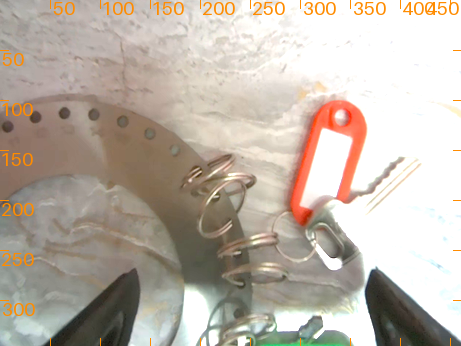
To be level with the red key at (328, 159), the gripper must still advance 0.9 inches.
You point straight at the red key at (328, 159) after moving 1.3 inches right and 1.5 inches up.
